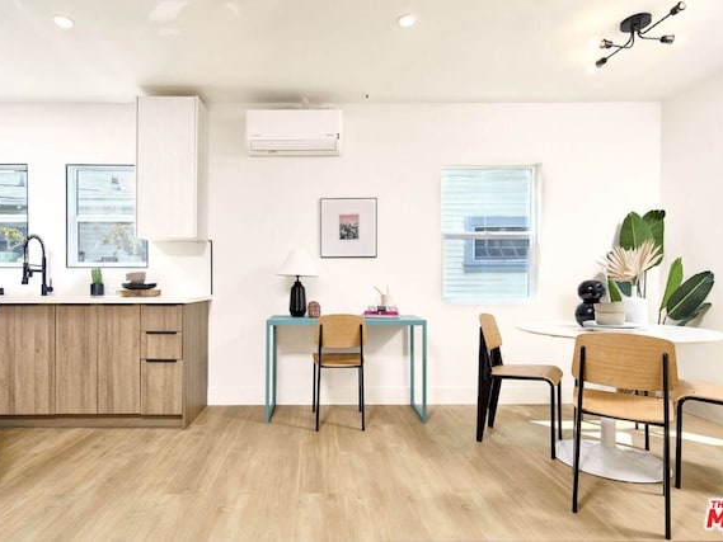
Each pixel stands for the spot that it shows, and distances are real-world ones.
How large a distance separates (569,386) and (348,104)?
10.9 ft

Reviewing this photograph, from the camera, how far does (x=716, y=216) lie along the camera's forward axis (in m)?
3.22

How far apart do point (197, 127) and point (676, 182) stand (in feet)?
13.8

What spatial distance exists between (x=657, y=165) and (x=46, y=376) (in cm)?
545

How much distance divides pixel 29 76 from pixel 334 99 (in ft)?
8.01

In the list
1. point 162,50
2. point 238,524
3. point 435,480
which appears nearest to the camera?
point 238,524

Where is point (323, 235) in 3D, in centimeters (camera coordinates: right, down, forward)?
(-35, -33, 367)

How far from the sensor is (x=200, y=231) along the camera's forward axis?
11.4 ft

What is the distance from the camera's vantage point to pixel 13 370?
2956 millimetres

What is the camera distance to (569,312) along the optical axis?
12.2 ft

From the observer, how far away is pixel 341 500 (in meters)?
1.99

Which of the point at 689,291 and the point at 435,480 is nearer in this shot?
the point at 435,480

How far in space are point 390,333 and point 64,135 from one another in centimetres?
348

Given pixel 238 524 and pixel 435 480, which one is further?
pixel 435 480

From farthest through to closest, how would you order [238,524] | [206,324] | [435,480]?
[206,324] > [435,480] > [238,524]

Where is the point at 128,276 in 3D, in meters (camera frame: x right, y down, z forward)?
(-1.95, 0.04, 3.35)

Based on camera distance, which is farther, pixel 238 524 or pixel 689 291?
pixel 689 291

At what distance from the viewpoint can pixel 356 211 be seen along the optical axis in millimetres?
3676

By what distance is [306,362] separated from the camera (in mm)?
3642

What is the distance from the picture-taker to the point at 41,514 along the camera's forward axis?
187 cm

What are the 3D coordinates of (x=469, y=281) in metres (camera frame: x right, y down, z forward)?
(1.02, 0.10, 3.81)

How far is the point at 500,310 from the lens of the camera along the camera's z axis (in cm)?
372

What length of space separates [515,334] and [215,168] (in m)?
3.16
